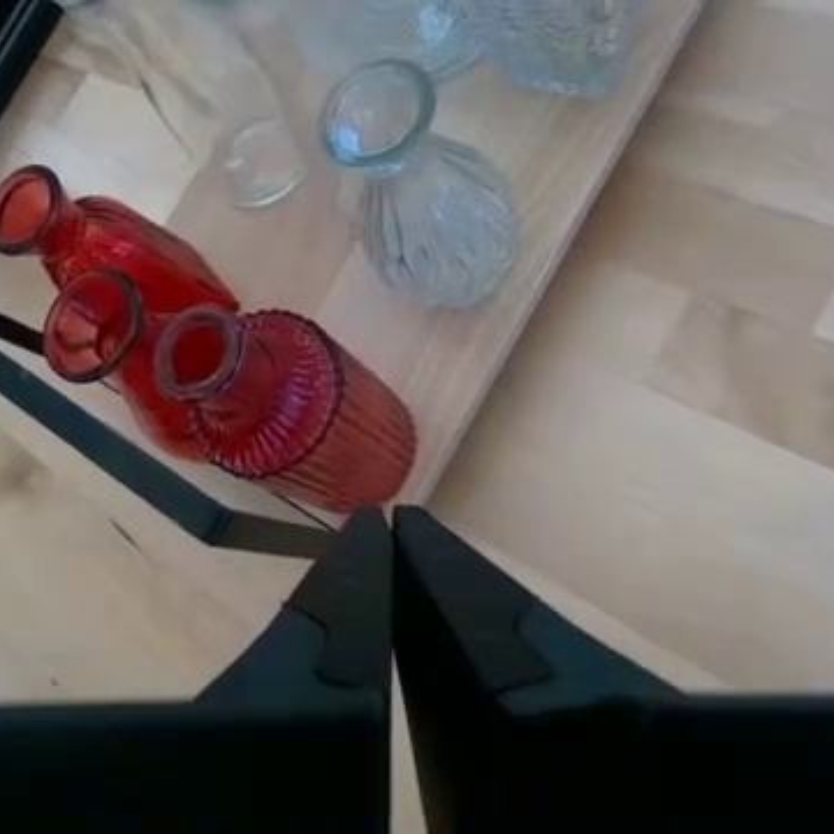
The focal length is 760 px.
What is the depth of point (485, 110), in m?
0.340
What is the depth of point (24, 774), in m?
0.035
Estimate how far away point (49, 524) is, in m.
0.435
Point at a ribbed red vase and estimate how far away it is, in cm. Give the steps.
Position in the image: (304, 425)
Endpoints: (255, 478), (316, 325)
Size in pixels = √((316 - 255)² + (478 - 325)²) = 165 px
Physical size ≈ 5.5 cm
Depth = focal length × physical size / size in pixels = 760 × 5.5 / 165 = 25.3 cm
